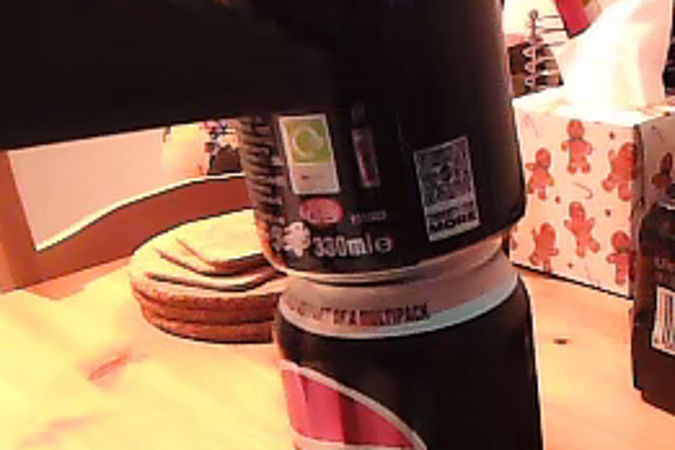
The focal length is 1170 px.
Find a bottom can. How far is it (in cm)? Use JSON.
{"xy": [412, 396], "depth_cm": 27.1}
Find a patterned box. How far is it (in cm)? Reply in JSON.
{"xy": [596, 164], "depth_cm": 78.8}
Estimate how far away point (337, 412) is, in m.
0.279
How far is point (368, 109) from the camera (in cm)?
24.3
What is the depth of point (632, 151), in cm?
76.2
